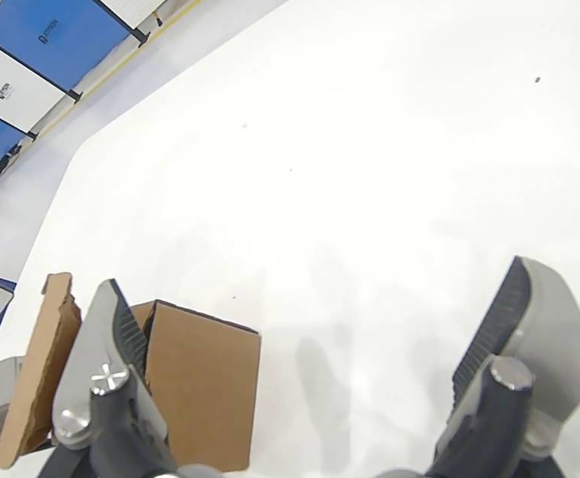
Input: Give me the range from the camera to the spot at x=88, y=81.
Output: That's 4.310 meters.
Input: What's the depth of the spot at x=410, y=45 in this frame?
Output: 0.284 meters or so.
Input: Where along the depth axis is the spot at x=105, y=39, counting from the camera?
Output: I'd say 3.818 meters.
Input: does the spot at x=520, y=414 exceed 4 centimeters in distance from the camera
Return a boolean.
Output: true
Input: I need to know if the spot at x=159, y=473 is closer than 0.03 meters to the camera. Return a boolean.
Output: false
